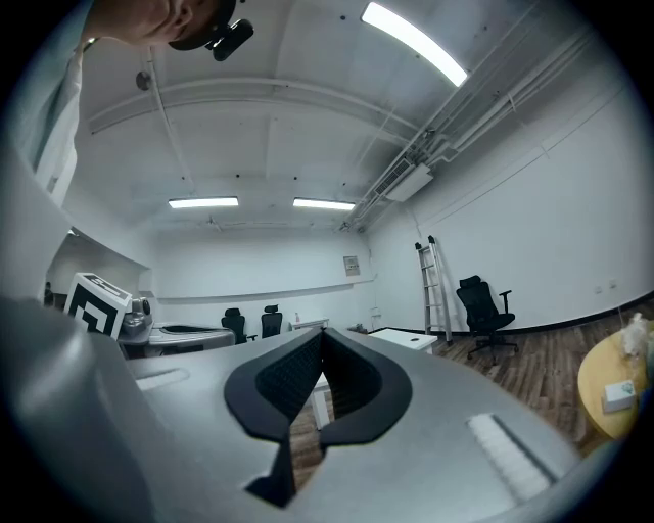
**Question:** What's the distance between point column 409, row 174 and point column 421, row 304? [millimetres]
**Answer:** 2350 millimetres

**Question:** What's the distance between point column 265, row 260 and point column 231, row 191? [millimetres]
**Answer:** 1537 millimetres

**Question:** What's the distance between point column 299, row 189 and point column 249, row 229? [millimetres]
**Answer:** 1485 millimetres

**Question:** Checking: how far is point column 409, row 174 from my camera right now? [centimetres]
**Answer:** 206.9 centimetres

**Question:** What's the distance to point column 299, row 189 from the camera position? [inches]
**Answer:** 107.5 inches

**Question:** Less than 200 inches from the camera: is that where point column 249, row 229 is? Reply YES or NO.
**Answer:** YES

